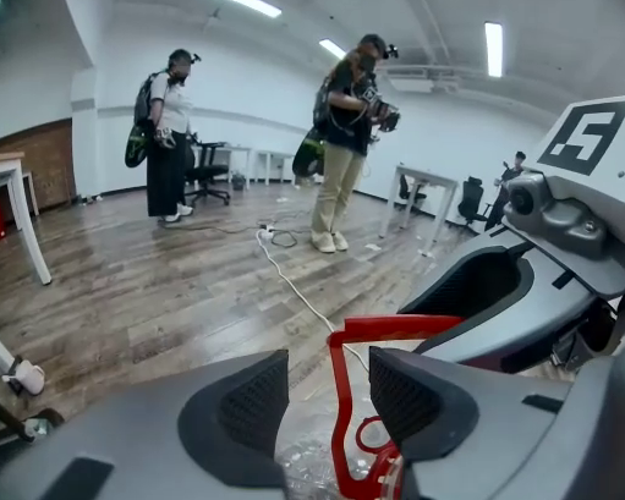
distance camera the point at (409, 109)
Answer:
3557 millimeters.
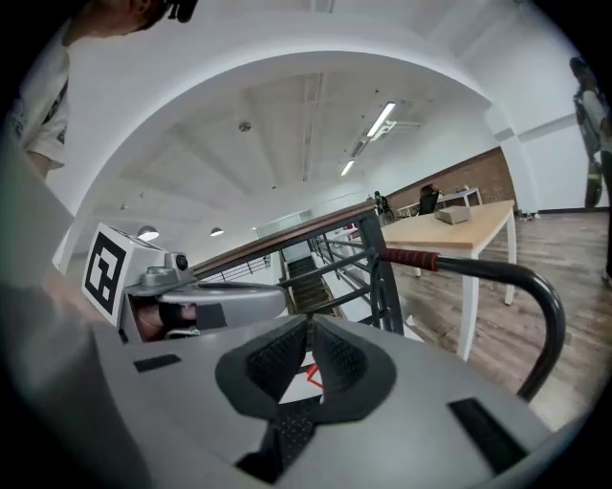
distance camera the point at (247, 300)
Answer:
115 millimeters.
